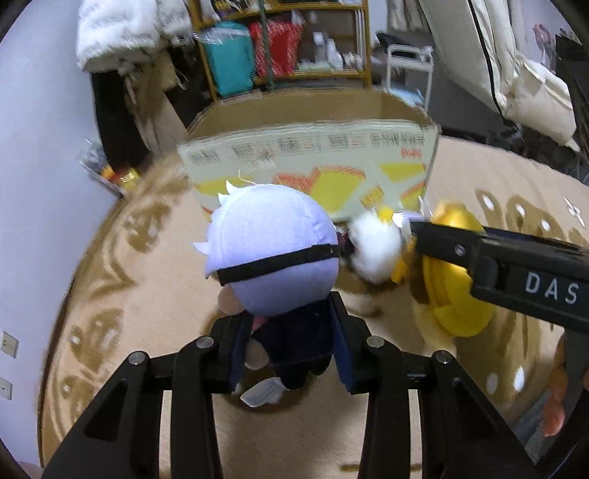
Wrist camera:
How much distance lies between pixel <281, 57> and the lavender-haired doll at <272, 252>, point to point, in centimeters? 97.2 cm.
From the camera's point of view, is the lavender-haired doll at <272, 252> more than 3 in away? Yep.
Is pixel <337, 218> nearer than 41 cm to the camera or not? Yep.
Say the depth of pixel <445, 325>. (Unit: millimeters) 108 mm.
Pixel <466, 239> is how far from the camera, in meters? 0.089 m.
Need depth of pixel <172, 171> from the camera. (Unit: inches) 15.7 in.
